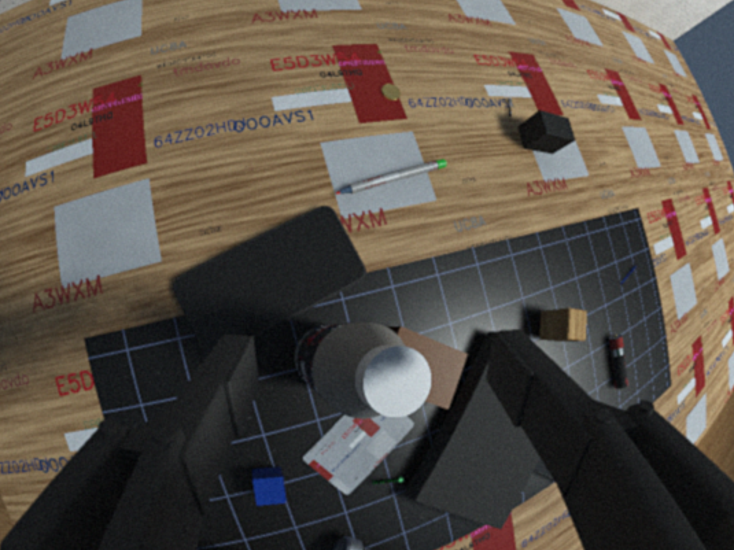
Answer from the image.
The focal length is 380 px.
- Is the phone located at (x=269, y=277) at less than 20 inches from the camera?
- yep
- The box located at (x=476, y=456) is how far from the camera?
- ~11.7 inches
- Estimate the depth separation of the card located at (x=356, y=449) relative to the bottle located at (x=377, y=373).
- ~5.6 inches
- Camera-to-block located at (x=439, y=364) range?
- ~11.5 inches
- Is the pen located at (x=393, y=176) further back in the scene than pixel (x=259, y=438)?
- yep
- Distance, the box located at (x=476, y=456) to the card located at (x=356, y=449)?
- ~4.3 inches
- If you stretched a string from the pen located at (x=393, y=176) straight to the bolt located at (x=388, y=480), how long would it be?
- ~10.5 inches
